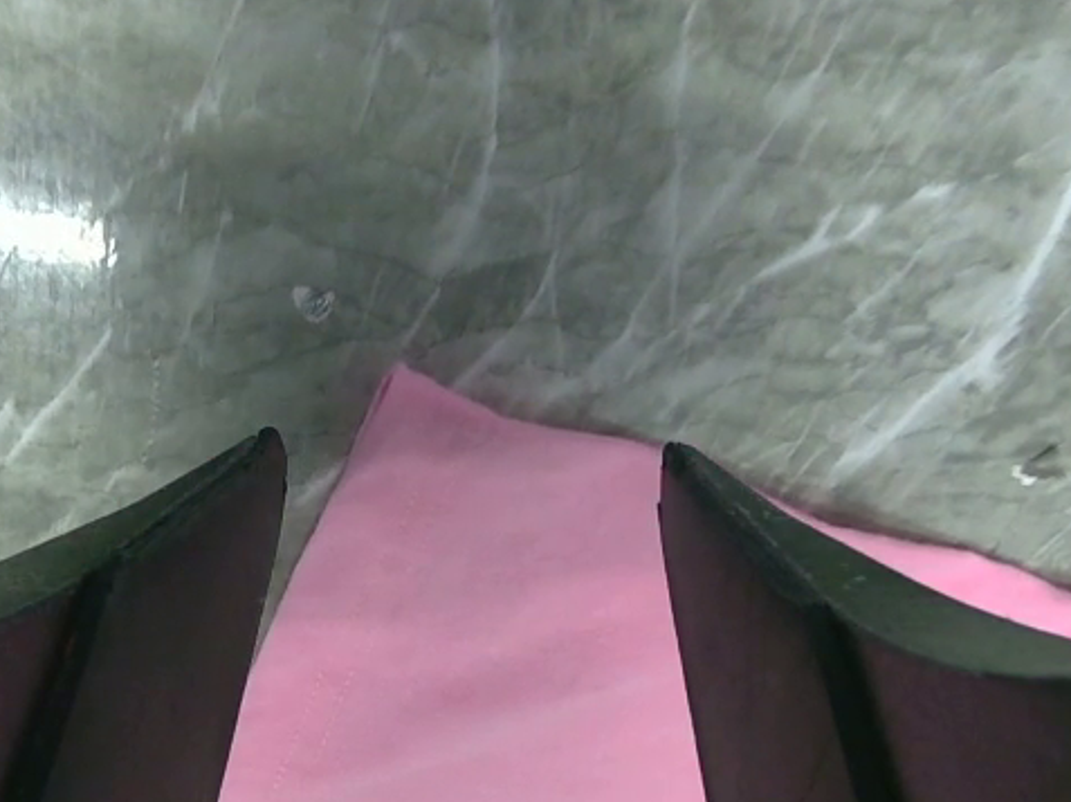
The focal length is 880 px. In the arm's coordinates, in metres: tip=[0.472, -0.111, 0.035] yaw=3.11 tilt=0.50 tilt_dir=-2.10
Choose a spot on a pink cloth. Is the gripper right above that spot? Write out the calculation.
Pink cloth: at (465, 720)
Going straight down, the gripper lands at: (447, 401)
Error right in the image ~ 0.003 m
Error up in the image ~ -0.088 m
Image right, in the arm's axes = (cos(yaw), sin(yaw)) = (cos(3.11), sin(3.11)) = (-1.000, 0.032)
Image up, in the arm's axes = (-sin(yaw), cos(yaw)) = (-0.032, -1.000)
Move = error right * image right + error up * image up = 0.003 * (-1.000, 0.032) + (-0.088) * (-0.032, -1.000) = (0.000, 0.088) m
Goal = tip + move = (0.472, -0.111) + (0.000, 0.088) = (0.472, -0.023) m
Length of the move = sqrt(0.000**2 + 0.088**2) = 0.088 m
Lined up (within 0.02 m)? 0.088 >= 0.02, so no
